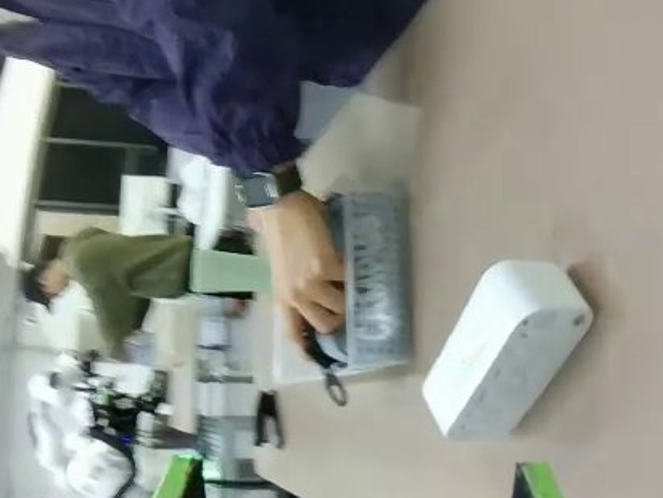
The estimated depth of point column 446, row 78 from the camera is 57.0 centimeters.
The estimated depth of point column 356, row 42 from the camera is 75.7 centimeters.
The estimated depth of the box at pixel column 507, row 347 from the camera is 34.5 centimeters.
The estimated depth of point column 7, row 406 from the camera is 443.1 centimeters.
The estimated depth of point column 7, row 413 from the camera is 442.3 centimeters.
